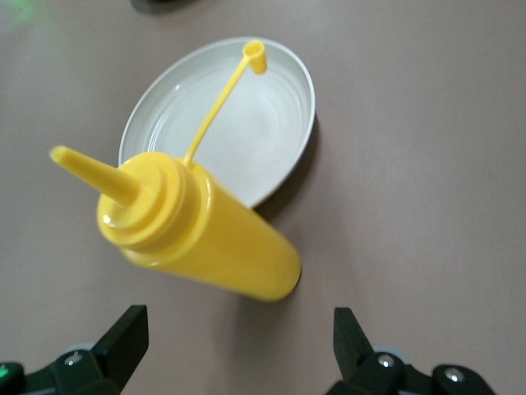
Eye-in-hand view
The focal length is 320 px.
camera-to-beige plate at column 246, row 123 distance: 11.7 in.
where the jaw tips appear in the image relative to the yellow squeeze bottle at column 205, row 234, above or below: Below.
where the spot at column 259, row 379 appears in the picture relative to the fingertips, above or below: Below.
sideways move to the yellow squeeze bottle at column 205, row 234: Left 0.4 in.
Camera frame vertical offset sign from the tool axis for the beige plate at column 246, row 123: Up.
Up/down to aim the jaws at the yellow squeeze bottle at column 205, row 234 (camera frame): Up.
